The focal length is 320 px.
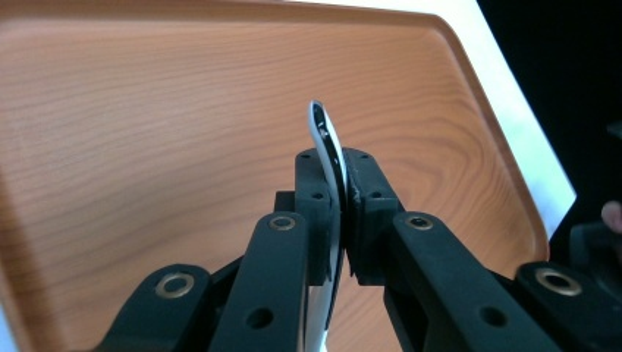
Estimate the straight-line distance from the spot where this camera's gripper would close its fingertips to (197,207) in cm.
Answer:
6.6

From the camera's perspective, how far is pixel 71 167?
4.57 inches

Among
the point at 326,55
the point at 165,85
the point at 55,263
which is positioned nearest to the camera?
the point at 55,263

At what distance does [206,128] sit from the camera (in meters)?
0.151

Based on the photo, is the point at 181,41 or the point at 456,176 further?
the point at 456,176

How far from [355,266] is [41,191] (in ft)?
0.359

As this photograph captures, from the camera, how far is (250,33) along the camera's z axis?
183 millimetres

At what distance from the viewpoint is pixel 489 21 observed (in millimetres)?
471

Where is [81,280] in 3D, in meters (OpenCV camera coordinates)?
(-0.079, 0.036, 0.108)

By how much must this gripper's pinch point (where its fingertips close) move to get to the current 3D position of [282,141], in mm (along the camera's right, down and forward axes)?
(-26, -21, 63)

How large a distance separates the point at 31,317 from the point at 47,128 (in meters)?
0.064

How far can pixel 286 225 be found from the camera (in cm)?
7.7

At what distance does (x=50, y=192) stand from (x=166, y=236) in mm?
42

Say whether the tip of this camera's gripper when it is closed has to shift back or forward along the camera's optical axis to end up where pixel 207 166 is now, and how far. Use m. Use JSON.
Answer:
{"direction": "forward", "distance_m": 0.035}

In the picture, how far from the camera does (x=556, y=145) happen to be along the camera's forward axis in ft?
1.567

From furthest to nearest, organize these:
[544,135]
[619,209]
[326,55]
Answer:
[544,135], [619,209], [326,55]

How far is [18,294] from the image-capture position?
0.096 meters

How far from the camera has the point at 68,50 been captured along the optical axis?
126mm

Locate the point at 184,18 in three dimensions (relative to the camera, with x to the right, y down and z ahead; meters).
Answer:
(-0.064, -0.079, 0.159)

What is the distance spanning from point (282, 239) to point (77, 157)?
0.097 metres

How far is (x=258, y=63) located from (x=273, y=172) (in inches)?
2.55

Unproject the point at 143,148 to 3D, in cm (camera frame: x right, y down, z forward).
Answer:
(-7.0, -1.1, 13.2)

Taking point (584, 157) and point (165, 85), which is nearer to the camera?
point (165, 85)

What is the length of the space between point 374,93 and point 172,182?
16.0 centimetres

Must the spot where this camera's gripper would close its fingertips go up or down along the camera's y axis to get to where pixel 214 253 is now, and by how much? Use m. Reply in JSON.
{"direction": "down", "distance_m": 0.031}

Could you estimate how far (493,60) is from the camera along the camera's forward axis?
0.412 metres

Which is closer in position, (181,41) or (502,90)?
(181,41)
